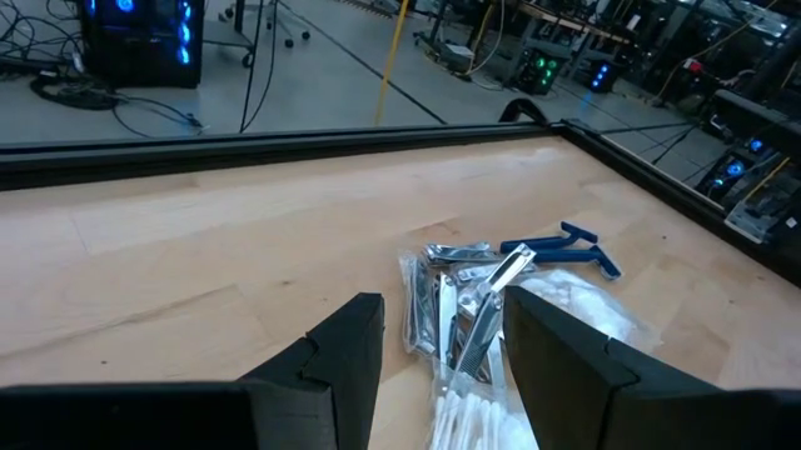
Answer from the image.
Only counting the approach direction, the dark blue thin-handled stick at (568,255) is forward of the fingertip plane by 24.3 centimeters.
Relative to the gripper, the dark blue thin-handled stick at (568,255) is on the right.
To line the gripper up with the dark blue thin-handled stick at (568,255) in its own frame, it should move 13.9 centimeters to the right and 9.3 centimeters down.
